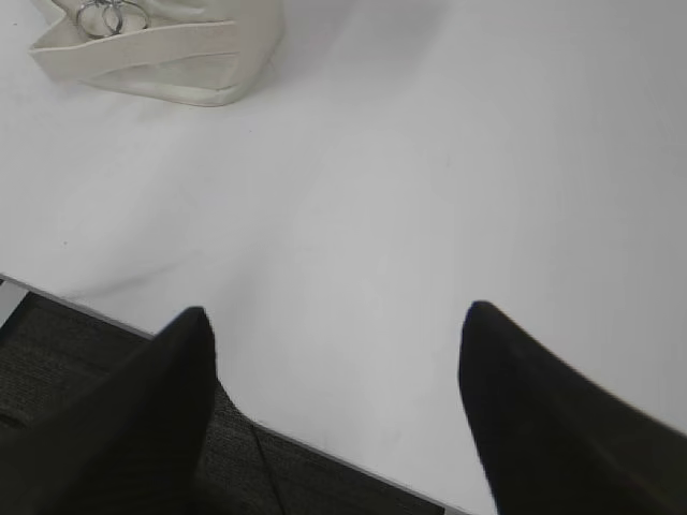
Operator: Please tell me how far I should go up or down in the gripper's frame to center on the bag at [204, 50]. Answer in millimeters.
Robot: Go 37 mm up.
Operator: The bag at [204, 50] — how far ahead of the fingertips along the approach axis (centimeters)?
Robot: That'd be 31.6 cm.
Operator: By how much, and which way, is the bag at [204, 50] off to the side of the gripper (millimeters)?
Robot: Best guess: 94 mm left.
